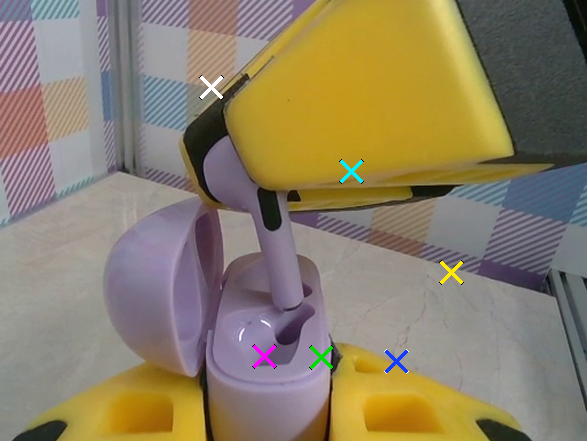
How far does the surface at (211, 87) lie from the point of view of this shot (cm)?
about 74.3 cm
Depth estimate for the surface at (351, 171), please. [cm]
about 6.8 cm
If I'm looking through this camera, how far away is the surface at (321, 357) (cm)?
about 6.8 cm
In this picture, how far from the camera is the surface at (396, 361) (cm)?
about 46.9 cm
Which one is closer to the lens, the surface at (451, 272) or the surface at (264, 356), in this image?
the surface at (264, 356)
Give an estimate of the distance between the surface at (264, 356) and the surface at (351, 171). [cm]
about 3.3 cm
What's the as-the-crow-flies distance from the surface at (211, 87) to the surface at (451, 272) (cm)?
about 47.4 cm
